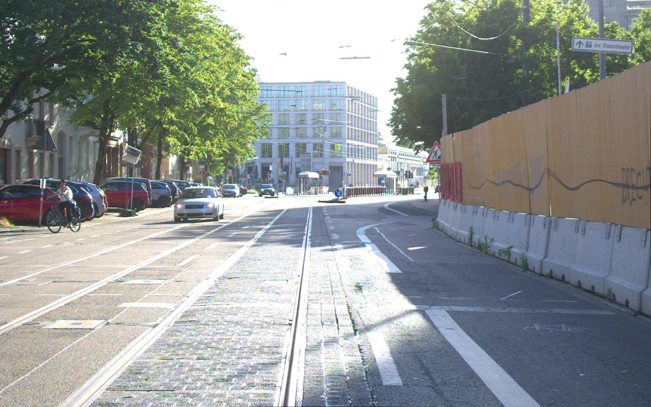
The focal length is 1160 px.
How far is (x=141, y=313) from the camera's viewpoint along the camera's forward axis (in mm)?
13076

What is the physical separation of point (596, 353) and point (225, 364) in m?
3.45

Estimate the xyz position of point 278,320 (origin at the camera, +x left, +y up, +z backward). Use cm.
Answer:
(48, -129, -1256)

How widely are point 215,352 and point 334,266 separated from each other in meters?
10.2

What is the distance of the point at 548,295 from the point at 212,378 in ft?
27.0

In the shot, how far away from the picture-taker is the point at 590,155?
17786 millimetres

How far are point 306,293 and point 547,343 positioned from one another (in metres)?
5.17

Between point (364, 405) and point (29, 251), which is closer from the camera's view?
point (364, 405)

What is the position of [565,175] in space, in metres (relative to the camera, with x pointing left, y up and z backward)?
(-4.09, 0.40, -19.62)

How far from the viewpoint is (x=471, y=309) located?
1397cm

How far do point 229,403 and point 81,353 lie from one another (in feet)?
8.31

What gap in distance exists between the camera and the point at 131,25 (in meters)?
35.9

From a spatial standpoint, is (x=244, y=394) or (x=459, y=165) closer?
(x=244, y=394)

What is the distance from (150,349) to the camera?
33.8 ft

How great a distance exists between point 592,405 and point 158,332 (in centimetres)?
500

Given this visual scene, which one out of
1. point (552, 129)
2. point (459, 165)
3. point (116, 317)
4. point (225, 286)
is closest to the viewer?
point (116, 317)

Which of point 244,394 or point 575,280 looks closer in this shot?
point 244,394

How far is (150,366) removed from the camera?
30.8ft

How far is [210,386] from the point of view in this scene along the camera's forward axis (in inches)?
334

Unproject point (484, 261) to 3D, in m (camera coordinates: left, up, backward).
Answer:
(-3.18, -1.22, -22.97)

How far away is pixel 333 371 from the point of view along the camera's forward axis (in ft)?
30.3

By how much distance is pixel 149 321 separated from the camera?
1236 centimetres

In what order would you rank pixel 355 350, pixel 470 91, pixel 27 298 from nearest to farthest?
1. pixel 355 350
2. pixel 27 298
3. pixel 470 91
